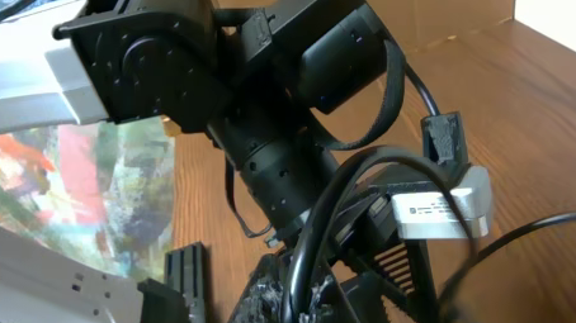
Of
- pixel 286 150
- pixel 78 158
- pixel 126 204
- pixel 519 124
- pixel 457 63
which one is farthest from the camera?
pixel 126 204

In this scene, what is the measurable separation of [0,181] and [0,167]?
39mm

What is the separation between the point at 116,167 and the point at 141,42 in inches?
31.78

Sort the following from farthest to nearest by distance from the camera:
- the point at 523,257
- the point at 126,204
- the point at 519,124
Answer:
1. the point at 126,204
2. the point at 519,124
3. the point at 523,257

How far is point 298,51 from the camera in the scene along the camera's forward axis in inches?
8.88

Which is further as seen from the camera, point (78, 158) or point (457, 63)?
point (78, 158)

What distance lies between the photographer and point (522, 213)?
21.49 inches

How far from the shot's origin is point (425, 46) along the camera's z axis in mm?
902

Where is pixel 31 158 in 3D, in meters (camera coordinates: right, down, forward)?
(-0.552, -0.006, 0.871)

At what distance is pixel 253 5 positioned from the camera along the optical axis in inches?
30.35

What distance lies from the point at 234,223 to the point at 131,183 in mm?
400

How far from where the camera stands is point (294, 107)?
9.72 inches

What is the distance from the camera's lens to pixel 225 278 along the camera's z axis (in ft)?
1.972

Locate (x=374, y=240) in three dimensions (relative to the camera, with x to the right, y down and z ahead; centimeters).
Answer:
(4.9, 4.4, 23.7)

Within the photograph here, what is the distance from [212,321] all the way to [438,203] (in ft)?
1.429

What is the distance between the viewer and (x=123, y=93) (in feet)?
0.673

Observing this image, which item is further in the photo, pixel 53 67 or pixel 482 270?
pixel 482 270

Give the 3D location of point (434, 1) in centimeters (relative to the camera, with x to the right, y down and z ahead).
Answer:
(30.4, -33.2, 83.8)

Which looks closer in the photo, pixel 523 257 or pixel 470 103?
pixel 523 257

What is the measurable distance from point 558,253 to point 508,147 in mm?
192

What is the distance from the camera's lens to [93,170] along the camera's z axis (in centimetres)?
91.7

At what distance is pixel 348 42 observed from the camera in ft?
0.720

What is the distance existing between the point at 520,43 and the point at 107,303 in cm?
85.6
